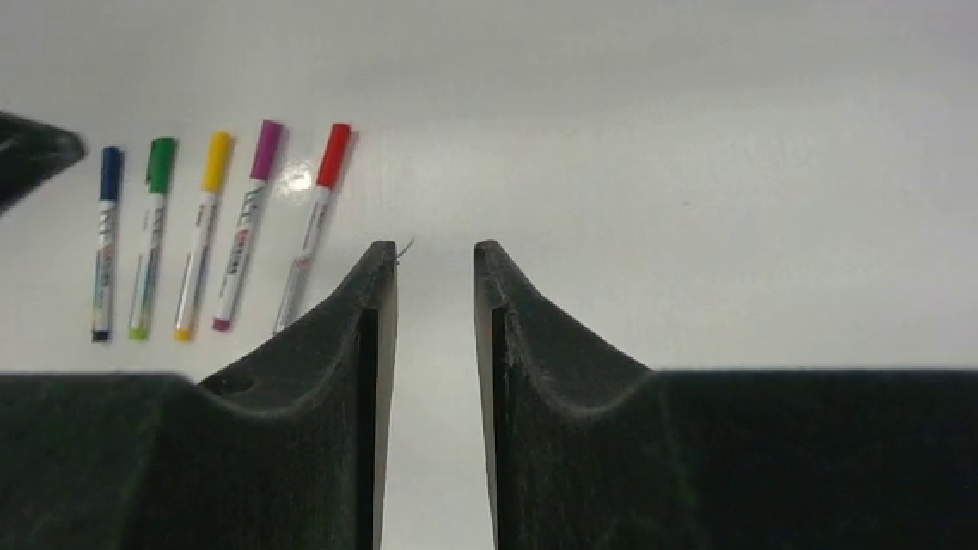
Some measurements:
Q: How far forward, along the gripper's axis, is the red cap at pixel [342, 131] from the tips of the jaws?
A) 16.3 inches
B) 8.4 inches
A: B) 8.4 inches
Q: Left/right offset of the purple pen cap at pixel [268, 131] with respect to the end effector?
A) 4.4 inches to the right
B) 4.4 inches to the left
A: B) 4.4 inches to the left
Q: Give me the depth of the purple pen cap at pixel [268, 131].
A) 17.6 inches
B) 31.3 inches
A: A) 17.6 inches
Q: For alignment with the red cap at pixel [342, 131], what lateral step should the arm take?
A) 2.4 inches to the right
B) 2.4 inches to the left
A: B) 2.4 inches to the left
